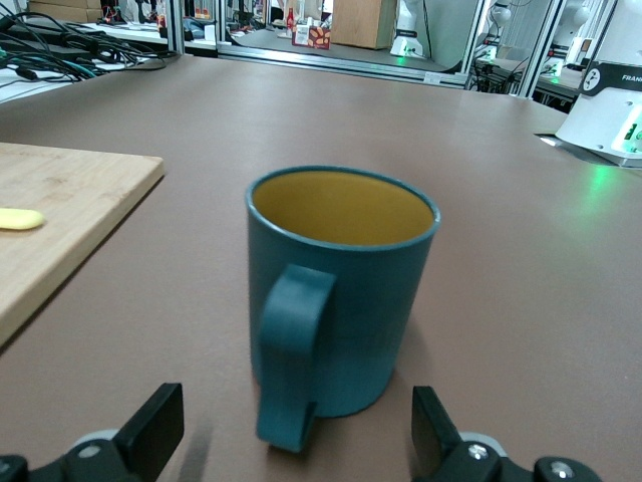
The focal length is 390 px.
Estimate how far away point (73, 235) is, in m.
0.259
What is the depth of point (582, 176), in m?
0.587
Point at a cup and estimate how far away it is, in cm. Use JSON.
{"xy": [308, 310], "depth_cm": 12.3}
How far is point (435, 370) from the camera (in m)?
0.214
